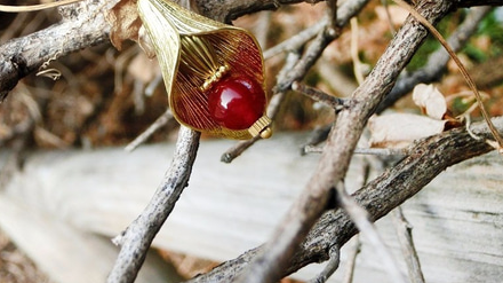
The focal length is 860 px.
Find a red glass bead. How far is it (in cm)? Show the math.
Location: (237, 102)
Edge pixels: (209, 105), (265, 99)
Apparent size = sqrt((265 - 209)^2 + (105 - 99)^2) = 56 px
Real size ≈ 1.2 cm
Distance = focal length * real size / apparent size = 860 * 1.2 / 56 = 18.4 cm
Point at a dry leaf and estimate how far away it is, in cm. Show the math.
Location: (401, 128)
Edge pixels: (369, 132), (446, 123)
Apparent size = sqrt((446 - 369)^2 + (132 - 123)^2) = 78 px
Real size ≈ 1.8 cm
Distance = focal length * real size / apparent size = 860 * 1.8 / 78 = 19.8 cm
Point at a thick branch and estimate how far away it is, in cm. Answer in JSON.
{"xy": [340, 223], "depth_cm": 17.2}
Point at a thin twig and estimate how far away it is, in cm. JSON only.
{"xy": [146, 227], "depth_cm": 16.2}
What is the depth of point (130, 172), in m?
0.30
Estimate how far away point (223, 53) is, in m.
0.19
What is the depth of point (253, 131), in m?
0.18
